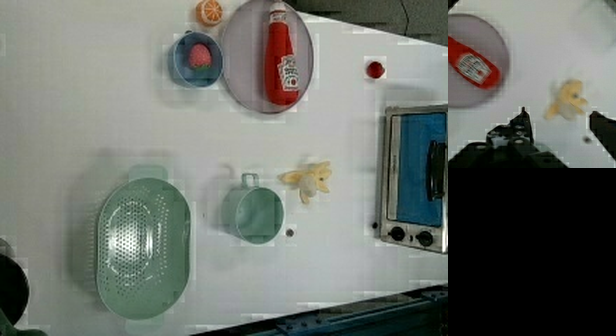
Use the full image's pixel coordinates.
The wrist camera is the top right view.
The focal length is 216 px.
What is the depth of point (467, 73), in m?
0.537
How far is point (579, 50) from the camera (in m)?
0.567
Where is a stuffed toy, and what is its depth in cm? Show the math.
Position in the image: (567, 99)
Opposite edges: (565, 118), (566, 82)
Apparent size = √((566 - 565)² + (118 - 82)²) = 36 px
Physical size ≈ 9.6 cm
Distance = focal length · physical size / apparent size = 216 · 9.6 / 36 = 57.6 cm
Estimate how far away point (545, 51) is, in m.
0.569
